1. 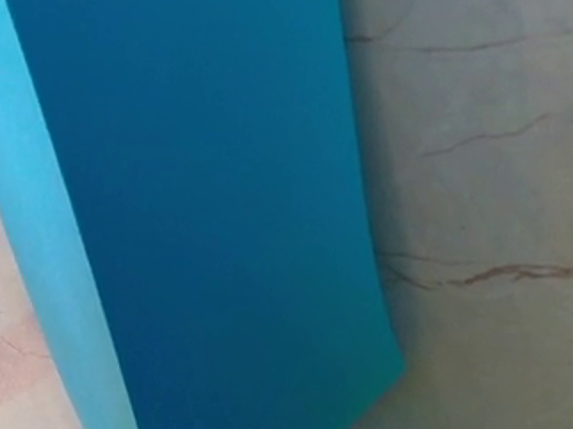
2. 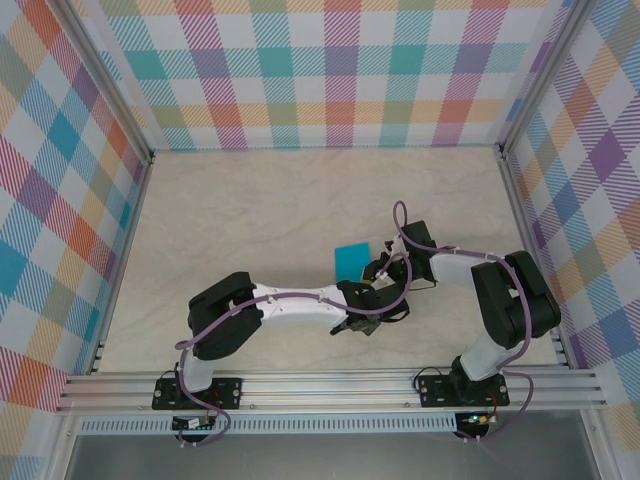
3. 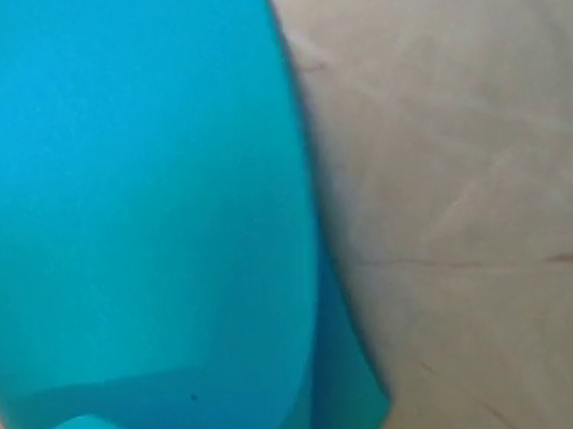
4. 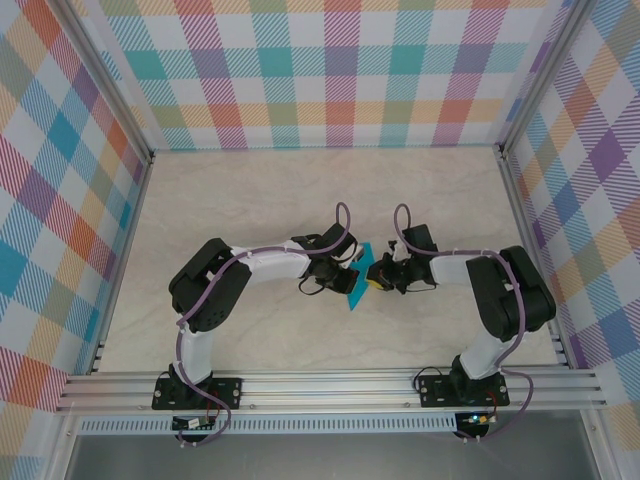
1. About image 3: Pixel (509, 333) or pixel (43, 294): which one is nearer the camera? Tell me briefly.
Pixel (509, 333) is closest.
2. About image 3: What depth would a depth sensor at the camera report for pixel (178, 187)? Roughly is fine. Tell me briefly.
75 mm from the camera.
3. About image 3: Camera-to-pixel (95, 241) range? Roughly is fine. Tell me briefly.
Looks like 89 mm.
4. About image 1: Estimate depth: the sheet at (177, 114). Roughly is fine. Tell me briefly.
62 mm.
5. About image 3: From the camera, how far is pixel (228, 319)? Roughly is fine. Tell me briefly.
Estimated at 77 mm.
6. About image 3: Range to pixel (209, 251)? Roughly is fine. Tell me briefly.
Pixel (209, 251) sits about 76 mm away.
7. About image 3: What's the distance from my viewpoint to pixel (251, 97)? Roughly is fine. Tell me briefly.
I'd say 64 mm.
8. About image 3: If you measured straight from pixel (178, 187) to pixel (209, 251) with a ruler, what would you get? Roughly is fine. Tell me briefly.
I'd say 8 mm.
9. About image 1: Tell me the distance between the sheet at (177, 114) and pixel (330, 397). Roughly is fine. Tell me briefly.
Roughly 40 mm.
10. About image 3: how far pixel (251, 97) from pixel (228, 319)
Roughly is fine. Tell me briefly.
Approximately 26 mm.
